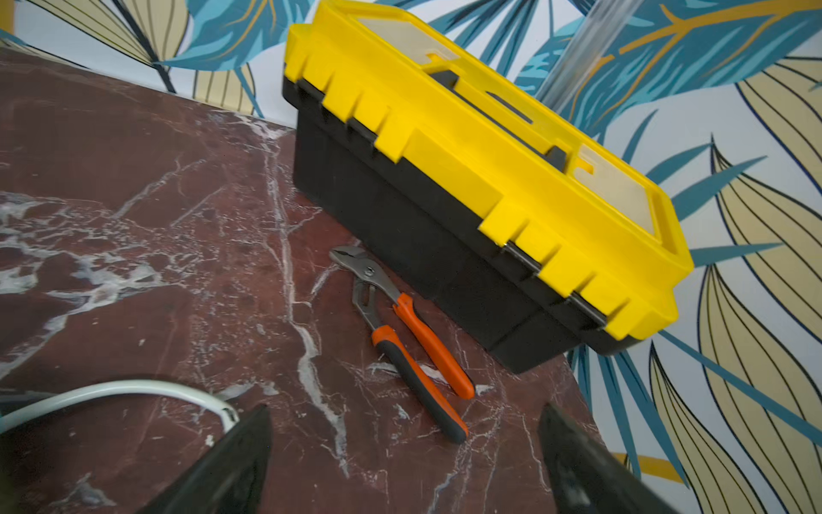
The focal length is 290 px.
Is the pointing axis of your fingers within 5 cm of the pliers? No.
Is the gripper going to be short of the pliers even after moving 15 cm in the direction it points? Yes.
